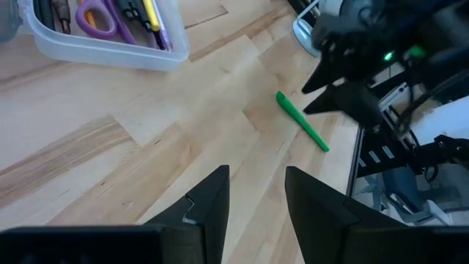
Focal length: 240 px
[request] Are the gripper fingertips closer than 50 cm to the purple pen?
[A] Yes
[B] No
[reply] A
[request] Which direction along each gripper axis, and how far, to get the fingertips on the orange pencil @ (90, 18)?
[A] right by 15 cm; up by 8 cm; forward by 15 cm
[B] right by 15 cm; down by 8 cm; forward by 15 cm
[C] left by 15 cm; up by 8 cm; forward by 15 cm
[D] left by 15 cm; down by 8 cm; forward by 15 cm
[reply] C
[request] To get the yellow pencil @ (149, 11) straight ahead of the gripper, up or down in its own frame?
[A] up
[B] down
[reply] A
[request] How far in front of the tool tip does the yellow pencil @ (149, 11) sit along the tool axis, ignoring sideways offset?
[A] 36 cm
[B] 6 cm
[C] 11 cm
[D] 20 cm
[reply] D
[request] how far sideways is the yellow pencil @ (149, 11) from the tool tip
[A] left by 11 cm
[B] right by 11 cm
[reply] A
